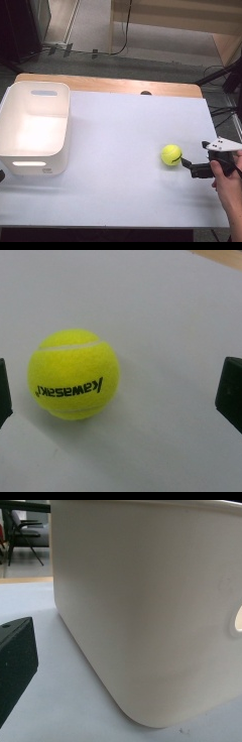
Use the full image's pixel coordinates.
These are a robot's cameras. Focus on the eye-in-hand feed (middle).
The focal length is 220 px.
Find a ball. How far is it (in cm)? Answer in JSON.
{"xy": [73, 374], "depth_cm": 13.2}
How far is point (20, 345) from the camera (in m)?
0.21
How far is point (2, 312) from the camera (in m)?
0.24
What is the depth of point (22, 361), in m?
0.20
